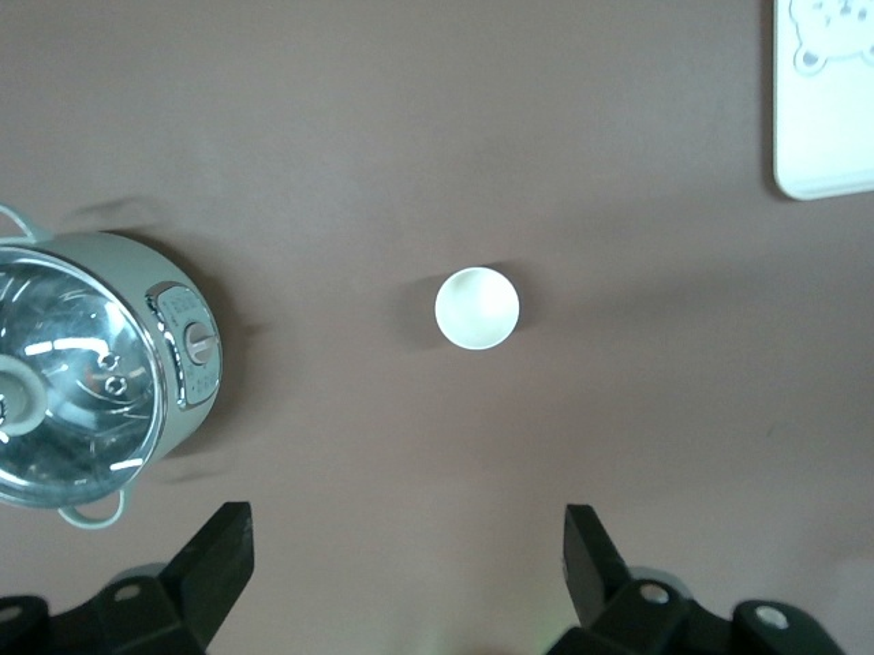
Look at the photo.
Operator: I need the width of the white cup at column 478, row 300. (in inches)
Robot: Around 3.2 in, I'd say.
